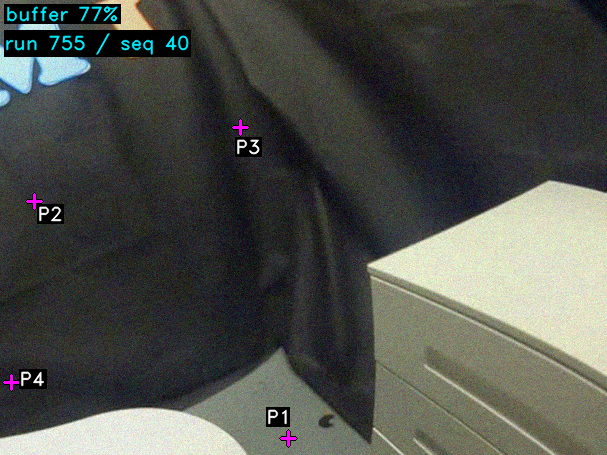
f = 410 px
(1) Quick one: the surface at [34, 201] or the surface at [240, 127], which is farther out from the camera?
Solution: surface at [240, 127]
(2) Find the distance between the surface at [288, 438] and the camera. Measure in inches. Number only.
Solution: 36.0
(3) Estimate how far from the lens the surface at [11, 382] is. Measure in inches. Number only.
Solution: 33.3
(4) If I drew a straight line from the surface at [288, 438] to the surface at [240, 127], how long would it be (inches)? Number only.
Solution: 39.4
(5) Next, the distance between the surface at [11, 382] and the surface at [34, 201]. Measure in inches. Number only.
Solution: 23.8
